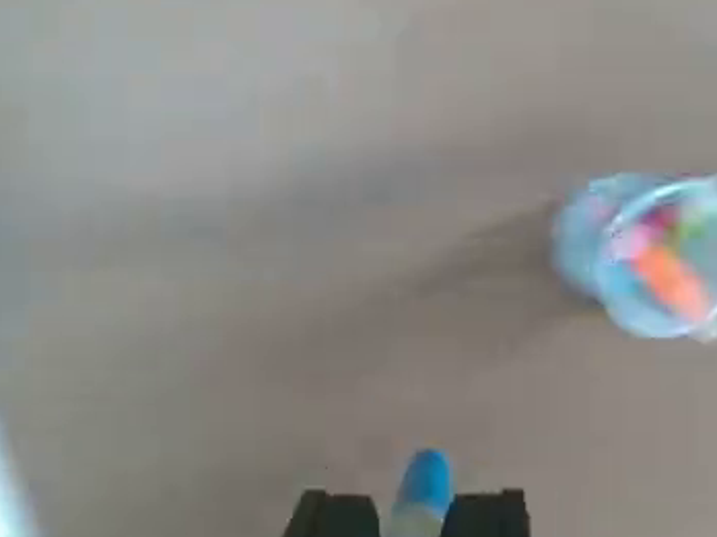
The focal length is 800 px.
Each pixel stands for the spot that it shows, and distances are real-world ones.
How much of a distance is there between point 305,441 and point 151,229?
169 mm

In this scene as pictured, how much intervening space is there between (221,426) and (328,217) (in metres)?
0.154

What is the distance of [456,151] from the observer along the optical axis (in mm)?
508

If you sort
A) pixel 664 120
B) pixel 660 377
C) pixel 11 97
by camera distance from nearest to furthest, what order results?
1. pixel 11 97
2. pixel 664 120
3. pixel 660 377

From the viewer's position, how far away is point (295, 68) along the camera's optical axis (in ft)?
1.611

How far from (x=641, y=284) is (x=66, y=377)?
353mm

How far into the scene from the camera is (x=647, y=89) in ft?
1.673

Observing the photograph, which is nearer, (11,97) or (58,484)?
(11,97)

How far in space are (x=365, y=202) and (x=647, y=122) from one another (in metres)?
0.196

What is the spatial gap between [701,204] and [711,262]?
0.143ft

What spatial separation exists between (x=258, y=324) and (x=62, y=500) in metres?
0.168

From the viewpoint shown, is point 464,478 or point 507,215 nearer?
point 507,215

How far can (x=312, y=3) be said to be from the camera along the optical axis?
48.4 centimetres

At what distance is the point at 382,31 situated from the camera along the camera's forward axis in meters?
0.491

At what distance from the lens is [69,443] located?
0.524m

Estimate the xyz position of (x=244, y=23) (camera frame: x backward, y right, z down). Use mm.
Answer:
(-484, -66, -145)

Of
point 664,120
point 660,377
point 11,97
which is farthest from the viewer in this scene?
point 660,377

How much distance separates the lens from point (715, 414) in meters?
0.560

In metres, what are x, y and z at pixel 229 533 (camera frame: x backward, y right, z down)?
(-0.545, -0.085, 0.178)

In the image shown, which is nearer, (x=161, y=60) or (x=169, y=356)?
(x=161, y=60)

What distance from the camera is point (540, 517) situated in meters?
0.564

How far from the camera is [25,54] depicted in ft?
1.570

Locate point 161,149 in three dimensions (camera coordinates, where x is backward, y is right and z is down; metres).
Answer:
(-0.494, -0.115, -0.071)
